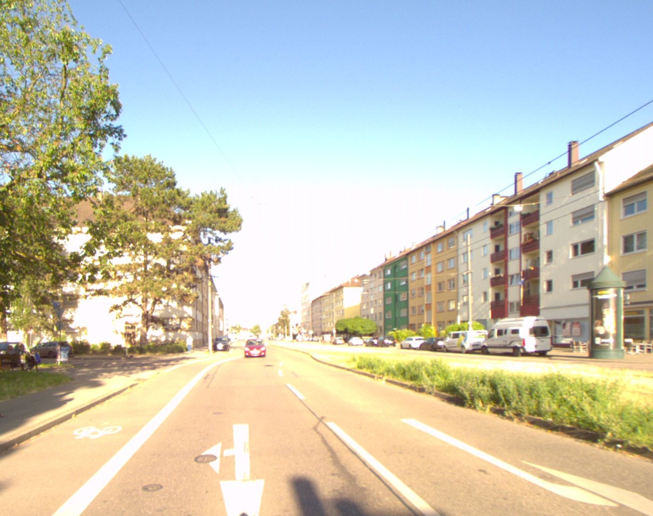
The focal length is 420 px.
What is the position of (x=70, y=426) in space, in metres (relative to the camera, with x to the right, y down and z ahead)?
(-5.02, 3.22, 7.06)

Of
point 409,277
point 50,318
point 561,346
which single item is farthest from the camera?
point 409,277

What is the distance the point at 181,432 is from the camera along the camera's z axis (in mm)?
6705

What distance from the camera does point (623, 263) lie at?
38805 millimetres

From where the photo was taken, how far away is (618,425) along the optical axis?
631cm

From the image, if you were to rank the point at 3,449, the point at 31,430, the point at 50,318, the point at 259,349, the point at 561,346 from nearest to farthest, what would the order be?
the point at 3,449
the point at 31,430
the point at 259,349
the point at 561,346
the point at 50,318

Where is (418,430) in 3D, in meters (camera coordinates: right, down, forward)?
(1.49, 2.87, 7.09)

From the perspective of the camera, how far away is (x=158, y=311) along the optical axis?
4863 centimetres

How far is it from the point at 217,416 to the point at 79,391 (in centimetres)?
579

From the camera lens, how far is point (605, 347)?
1071 inches

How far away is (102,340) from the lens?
46863 mm

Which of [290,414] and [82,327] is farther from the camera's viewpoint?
[82,327]

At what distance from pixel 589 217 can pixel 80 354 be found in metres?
47.7

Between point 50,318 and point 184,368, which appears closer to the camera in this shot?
point 184,368

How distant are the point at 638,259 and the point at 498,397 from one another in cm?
3539

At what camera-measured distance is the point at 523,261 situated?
49.3 metres

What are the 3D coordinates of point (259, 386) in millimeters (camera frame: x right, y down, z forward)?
(-2220, 4125, 13175)

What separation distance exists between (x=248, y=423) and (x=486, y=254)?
52.4 m

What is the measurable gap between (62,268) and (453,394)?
1371 cm

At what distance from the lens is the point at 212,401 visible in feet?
33.2

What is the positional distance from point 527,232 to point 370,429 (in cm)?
4706

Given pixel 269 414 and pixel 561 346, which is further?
pixel 561 346

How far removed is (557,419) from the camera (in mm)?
7012
